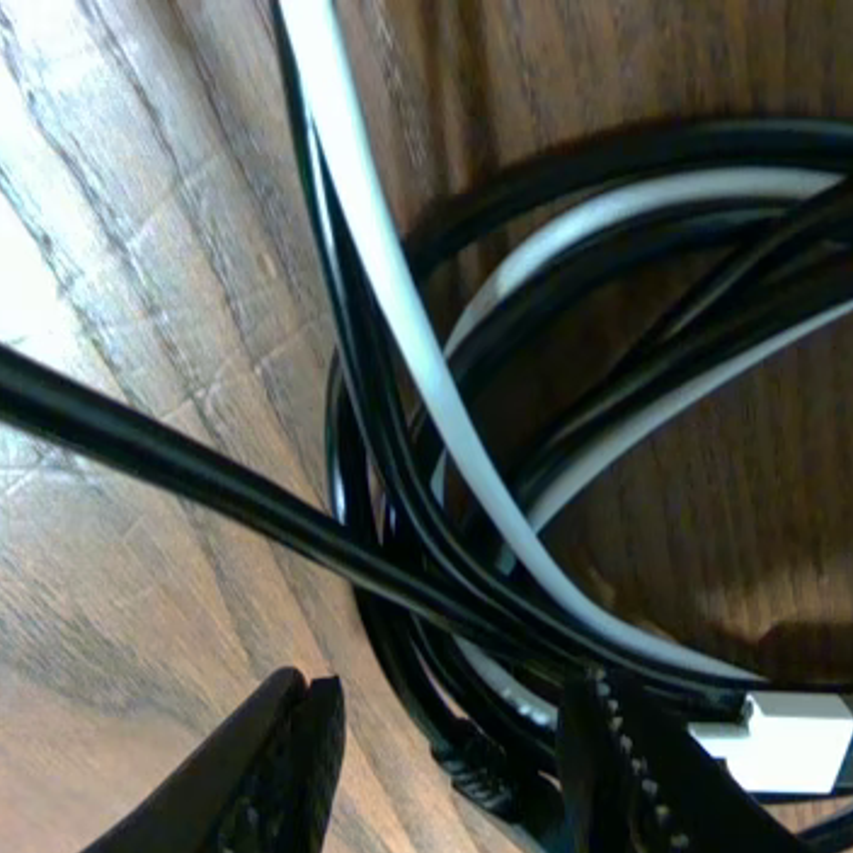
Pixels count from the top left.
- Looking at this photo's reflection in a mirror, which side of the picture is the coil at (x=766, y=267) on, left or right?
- left
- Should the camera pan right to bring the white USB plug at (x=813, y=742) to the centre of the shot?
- yes
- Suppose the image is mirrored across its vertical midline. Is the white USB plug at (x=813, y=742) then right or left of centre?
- left
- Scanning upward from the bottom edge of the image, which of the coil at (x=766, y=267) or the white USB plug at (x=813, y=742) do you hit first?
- the white USB plug
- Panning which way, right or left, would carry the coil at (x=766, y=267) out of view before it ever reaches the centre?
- left
